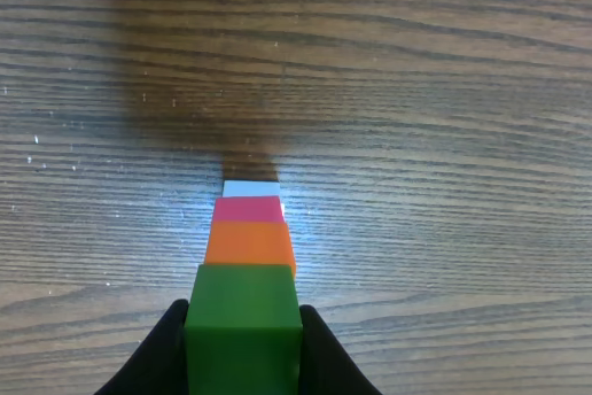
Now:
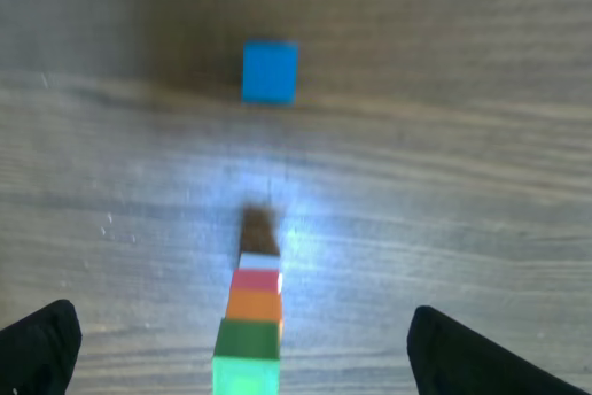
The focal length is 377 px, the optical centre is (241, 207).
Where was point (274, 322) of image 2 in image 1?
[284, 265]
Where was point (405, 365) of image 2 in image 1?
[438, 311]
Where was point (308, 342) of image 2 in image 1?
[316, 292]
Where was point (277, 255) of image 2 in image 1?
[273, 179]
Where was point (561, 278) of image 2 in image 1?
out of view
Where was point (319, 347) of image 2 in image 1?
[330, 296]
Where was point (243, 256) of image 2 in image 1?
[228, 183]
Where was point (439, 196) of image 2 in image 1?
[496, 83]
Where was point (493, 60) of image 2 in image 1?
out of view
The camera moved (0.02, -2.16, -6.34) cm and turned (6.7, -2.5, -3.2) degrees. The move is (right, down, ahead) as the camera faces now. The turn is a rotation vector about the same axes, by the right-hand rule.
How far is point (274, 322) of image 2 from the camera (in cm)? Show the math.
In image 1: (284, 265)
Lens distortion: small
Without the rotation = (284, 265) rotated by (-6.7, 2.5, 3.2) degrees = (297, 315)
Disparity in x = 297 − 274 = 23 px
Pixels from centre = 297 − 241 = 56 px
Depth = (focal length × move right − pixels from centre × move ahead) ÷ disparity = (377 × 0.02 − 56 × (-6.34)) ÷ 23 = (7.54 − (-355.04)) ÷ 23 = 362.58 ÷ 23 = 15.8 cm
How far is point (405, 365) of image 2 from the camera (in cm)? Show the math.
In image 1: (438, 311)
Lens distortion: small
Without the rotation = (438, 311) rotated by (-6.7, 2.5, 3.2) degrees = (461, 376)
Disparity in x = 461 − 405 = 56 px
Pixels from centre = 461 − 241 = 220 px
Depth = (focal length × move right − pixels from centre × move ahead) ÷ disparity = (377 × 0.02 − 220 × (-6.34)) ÷ 56 = (7.54 − (-1394.8)) ÷ 56 = 1402.34 ÷ 56 = 25.0 cm
